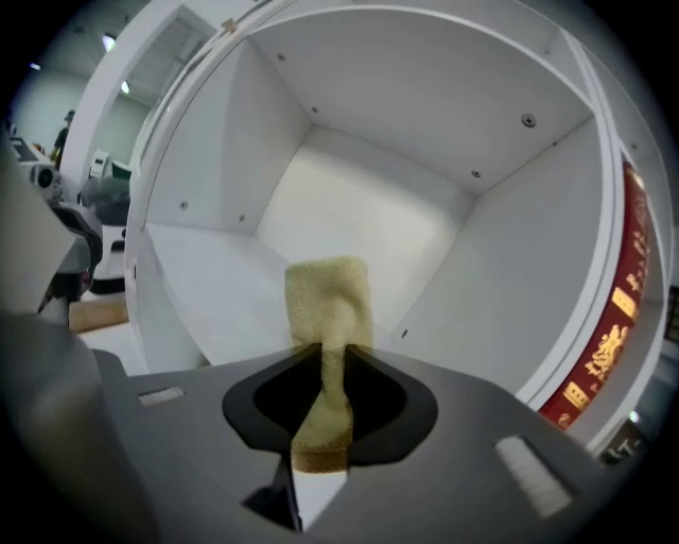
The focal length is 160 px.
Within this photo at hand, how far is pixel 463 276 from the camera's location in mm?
163

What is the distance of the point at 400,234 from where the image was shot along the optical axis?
0.925ft

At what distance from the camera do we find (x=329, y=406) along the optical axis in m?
0.095

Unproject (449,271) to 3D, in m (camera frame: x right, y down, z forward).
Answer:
(0.162, 0.005, 0.207)

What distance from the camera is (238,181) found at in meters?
0.253

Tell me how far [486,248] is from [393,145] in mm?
235

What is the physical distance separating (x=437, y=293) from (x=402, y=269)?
8.8cm

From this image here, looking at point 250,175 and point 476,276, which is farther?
point 250,175

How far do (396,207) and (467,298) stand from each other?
204 millimetres

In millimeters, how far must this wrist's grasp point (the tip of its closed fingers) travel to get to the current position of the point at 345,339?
12

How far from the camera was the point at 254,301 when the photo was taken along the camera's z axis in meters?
0.182

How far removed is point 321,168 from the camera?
1.020 feet

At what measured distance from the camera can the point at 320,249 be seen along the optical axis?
1.078 feet

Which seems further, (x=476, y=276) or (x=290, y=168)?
(x=290, y=168)

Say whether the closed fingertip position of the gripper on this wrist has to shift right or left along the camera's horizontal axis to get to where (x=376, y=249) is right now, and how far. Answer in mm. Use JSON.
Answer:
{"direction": "right", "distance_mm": 78}

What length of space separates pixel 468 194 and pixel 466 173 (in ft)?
0.183

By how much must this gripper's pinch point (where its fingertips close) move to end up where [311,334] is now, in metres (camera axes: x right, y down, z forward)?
(-0.013, -0.004, 0.008)

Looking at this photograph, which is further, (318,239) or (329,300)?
(318,239)

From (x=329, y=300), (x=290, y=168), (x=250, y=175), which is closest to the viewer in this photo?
(x=329, y=300)

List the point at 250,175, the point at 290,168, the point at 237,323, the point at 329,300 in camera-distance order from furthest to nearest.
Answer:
the point at 290,168, the point at 250,175, the point at 237,323, the point at 329,300

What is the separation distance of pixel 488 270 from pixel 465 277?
0.038 meters

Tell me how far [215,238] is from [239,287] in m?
0.134

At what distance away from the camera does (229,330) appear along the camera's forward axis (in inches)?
4.97

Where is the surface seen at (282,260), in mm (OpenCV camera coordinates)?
(-120, -16, 336)

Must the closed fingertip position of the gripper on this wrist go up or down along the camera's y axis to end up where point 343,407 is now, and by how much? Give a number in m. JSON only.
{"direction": "down", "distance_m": 0.047}

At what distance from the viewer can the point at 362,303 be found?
11.7cm

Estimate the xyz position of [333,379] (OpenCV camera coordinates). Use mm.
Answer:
(-3, 80, 102)
